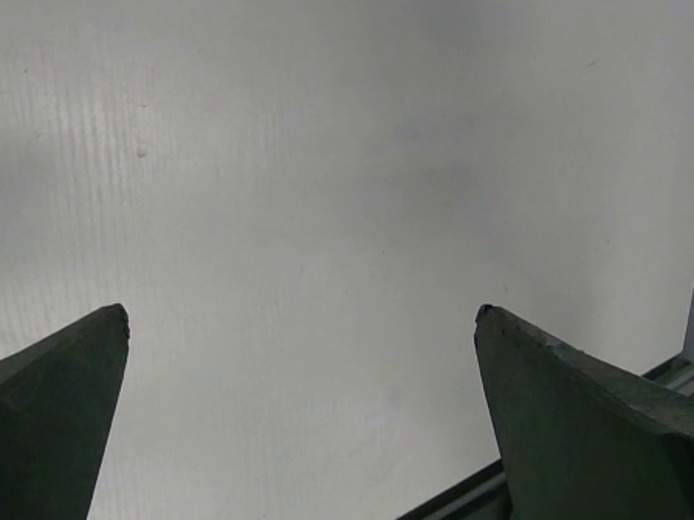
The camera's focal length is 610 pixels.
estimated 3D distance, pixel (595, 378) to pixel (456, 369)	396 mm
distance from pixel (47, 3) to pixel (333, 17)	152 mm
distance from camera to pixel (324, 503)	427 mm
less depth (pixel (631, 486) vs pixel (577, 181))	Pixel (631, 486)
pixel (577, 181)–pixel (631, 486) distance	490 mm
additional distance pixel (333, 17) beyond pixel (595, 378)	235 mm
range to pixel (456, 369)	486 mm
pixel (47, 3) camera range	242 mm
